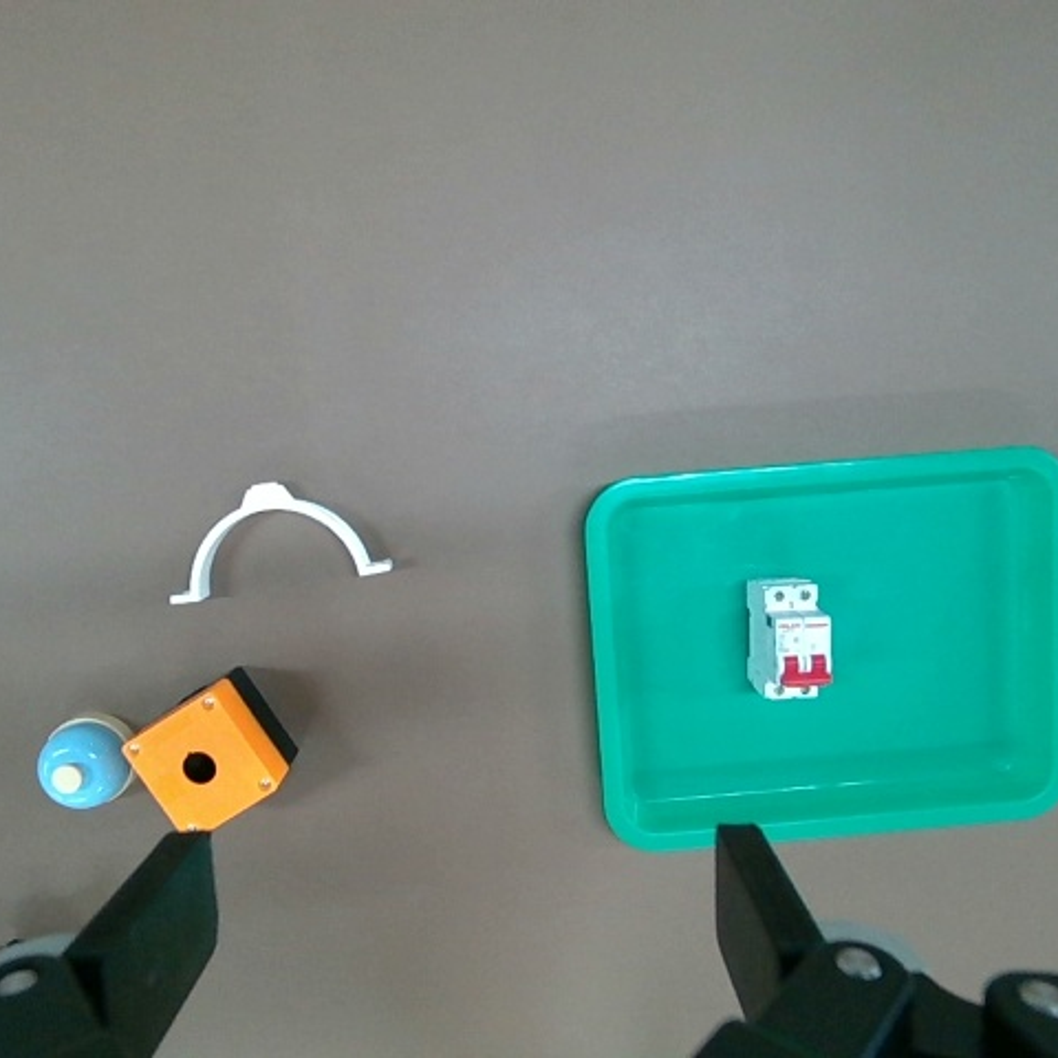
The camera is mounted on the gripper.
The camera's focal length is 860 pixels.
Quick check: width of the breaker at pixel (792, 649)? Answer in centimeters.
Around 5.2 centimetres across.
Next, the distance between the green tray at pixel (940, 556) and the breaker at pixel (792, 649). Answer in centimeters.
Just about 14.9 centimetres.
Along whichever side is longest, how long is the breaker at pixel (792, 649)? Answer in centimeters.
Estimated 7.6 centimetres.
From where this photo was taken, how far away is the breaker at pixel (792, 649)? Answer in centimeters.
About 53.9 centimetres from the camera.
